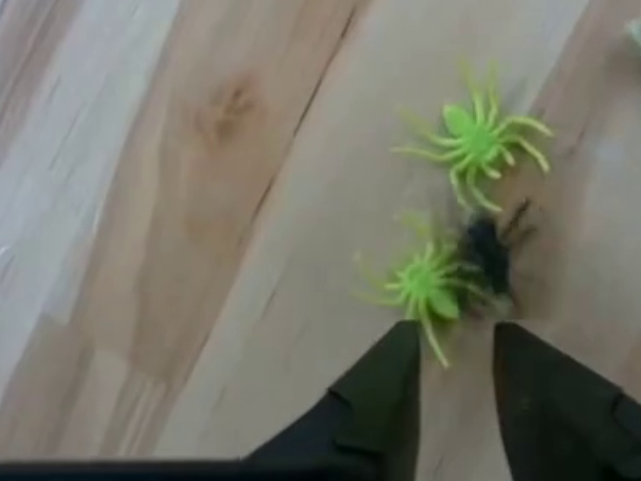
> Work out which of point (521,339) and the black plastic spider near (492,257) is closer to the camera.
point (521,339)
> Checking: how far is point (521,160) from my camera right now?
11.8 cm
> From the camera, how far is point (22,393)?
15.8 cm
> Point (368,5) and point (521,339): distance?
8.3 cm
